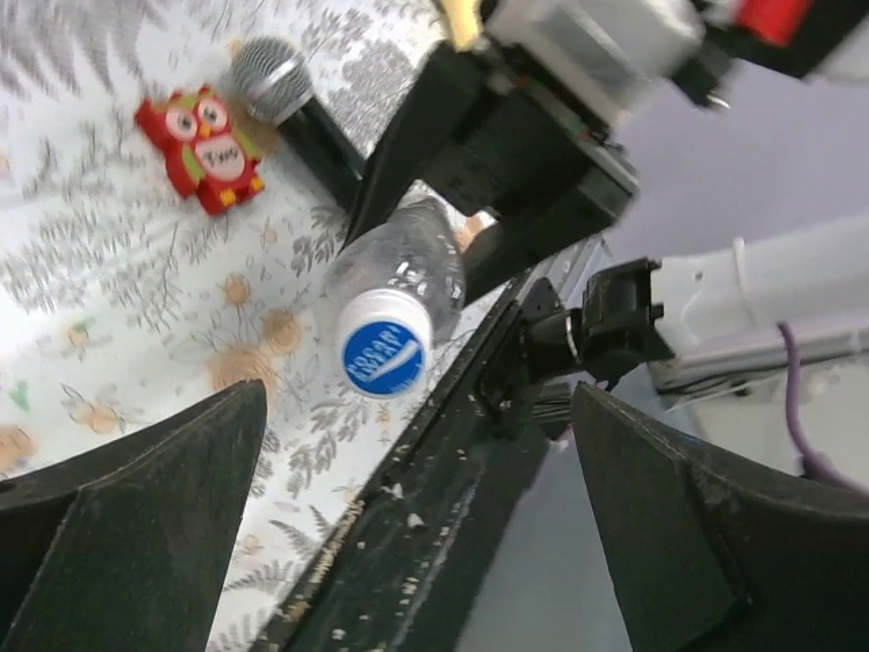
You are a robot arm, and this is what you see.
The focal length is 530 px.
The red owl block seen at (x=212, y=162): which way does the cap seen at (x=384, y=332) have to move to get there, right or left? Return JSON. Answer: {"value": "left"}
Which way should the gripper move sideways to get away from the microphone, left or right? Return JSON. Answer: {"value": "right"}
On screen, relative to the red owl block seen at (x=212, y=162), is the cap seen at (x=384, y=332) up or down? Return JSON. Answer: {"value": "down"}
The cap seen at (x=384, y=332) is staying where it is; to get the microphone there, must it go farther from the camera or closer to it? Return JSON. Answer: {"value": "closer"}
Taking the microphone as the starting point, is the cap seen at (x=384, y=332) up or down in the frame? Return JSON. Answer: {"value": "down"}
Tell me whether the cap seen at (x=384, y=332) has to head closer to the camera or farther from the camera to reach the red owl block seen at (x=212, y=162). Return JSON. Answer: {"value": "farther"}
